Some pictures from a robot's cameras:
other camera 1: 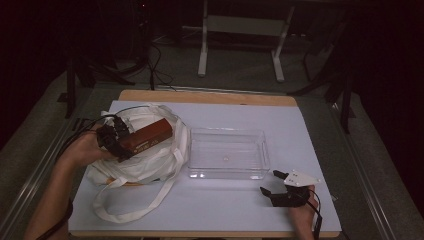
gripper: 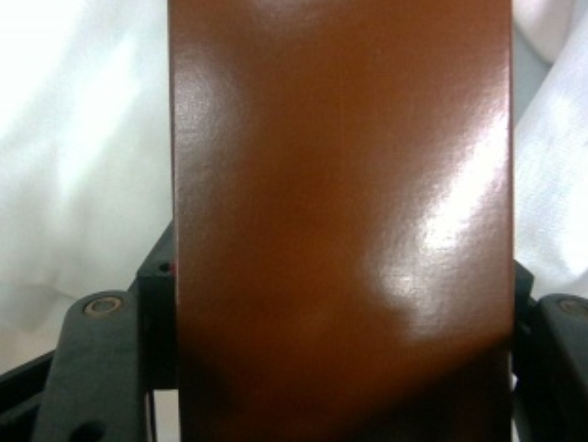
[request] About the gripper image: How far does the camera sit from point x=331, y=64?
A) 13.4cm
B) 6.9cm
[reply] B) 6.9cm
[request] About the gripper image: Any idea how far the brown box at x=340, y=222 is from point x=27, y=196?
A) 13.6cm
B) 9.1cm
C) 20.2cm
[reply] A) 13.6cm
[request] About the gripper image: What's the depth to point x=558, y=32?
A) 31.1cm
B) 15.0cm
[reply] B) 15.0cm
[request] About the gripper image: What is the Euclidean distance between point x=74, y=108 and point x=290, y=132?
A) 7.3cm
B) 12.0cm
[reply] B) 12.0cm
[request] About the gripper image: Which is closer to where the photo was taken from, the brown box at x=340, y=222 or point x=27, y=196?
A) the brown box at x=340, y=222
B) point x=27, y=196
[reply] A) the brown box at x=340, y=222
